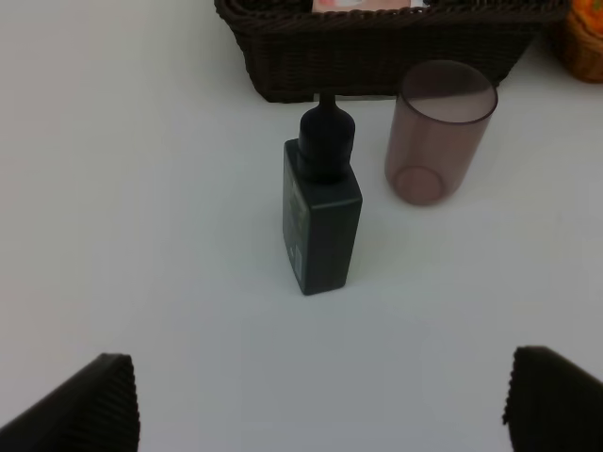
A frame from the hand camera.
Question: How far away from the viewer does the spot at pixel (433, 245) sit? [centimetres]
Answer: ~44.5 centimetres

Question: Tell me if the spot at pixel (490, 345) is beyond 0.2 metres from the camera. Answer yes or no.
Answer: yes

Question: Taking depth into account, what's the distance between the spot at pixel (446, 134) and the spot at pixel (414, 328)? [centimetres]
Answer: ~13.6 centimetres

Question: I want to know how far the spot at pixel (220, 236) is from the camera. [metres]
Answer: ~0.440 metres

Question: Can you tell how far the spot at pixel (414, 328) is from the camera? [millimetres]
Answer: ~402 millimetres

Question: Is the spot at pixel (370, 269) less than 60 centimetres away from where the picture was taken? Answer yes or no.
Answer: yes

